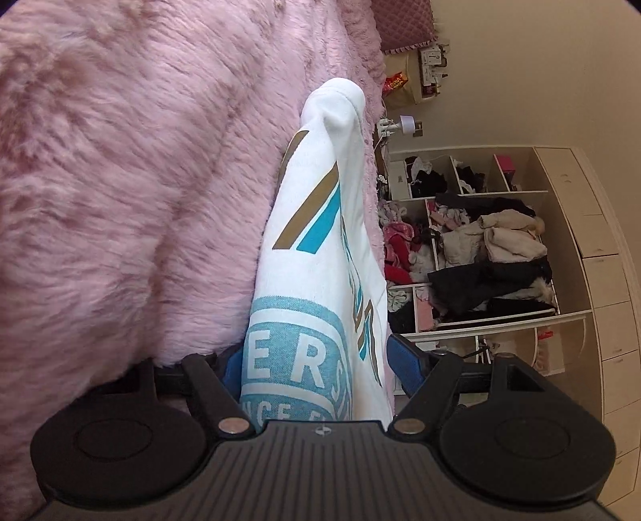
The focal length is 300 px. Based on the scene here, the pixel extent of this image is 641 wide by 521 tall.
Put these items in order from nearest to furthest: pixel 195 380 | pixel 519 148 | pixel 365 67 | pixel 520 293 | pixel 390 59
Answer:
pixel 195 380 → pixel 365 67 → pixel 390 59 → pixel 520 293 → pixel 519 148

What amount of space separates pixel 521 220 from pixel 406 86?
4.555 feet

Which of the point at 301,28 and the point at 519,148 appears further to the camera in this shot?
the point at 519,148

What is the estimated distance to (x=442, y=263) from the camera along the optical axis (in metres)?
2.135

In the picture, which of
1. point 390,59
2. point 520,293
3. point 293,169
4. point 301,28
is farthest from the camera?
point 520,293

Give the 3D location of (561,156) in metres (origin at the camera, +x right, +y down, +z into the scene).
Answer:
(2.358, -1.075, 2.103)

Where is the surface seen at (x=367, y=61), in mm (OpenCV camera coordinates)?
(195, -896, 1093)

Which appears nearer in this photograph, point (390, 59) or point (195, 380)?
point (195, 380)

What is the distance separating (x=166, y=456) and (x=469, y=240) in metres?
2.339

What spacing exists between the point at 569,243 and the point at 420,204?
135.3cm

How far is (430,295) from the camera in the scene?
2013 millimetres

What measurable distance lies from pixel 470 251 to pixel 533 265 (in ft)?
1.707

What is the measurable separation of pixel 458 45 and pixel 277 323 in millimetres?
2347

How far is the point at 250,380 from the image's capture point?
100mm

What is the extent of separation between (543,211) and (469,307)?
132.4cm

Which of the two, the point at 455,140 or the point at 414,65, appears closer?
the point at 414,65

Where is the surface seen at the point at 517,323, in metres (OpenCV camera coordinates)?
(1.306, 0.390, 1.681)

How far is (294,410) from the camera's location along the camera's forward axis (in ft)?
0.321

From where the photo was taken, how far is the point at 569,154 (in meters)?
2.079

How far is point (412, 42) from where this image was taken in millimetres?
1378

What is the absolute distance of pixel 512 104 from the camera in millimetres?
1888

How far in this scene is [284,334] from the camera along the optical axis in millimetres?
106

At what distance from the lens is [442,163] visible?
8.550 ft
